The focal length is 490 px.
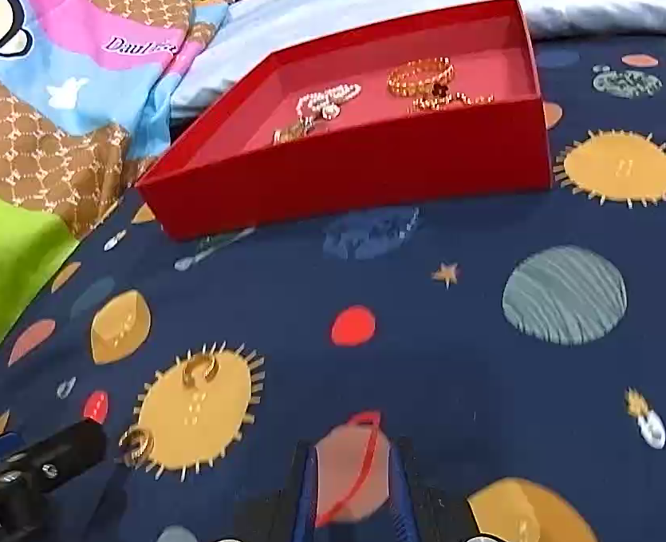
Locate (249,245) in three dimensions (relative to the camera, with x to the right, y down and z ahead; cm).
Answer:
(-4.7, -1.5, 27.9)

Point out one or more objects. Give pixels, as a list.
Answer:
- thin red string [368, 456]

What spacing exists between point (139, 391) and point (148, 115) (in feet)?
1.258

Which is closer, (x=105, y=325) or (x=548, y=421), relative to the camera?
(x=548, y=421)

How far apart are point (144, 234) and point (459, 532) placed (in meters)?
0.331

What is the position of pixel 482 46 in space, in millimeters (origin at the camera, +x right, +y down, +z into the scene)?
(128, -201, 390)

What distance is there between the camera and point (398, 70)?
39.8 centimetres

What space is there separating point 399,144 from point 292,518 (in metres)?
0.182

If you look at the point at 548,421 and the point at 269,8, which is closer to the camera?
the point at 548,421

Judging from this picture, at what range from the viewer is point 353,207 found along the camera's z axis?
26.2 cm

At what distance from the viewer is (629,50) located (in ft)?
1.070

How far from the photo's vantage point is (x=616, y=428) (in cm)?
12.9

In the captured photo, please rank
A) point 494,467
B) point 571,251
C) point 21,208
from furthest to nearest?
point 21,208
point 571,251
point 494,467

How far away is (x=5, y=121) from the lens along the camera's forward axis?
439 millimetres

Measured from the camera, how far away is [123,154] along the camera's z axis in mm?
471

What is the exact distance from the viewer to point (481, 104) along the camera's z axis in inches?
7.93

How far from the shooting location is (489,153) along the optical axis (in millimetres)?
218

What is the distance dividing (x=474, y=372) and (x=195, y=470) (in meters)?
0.113
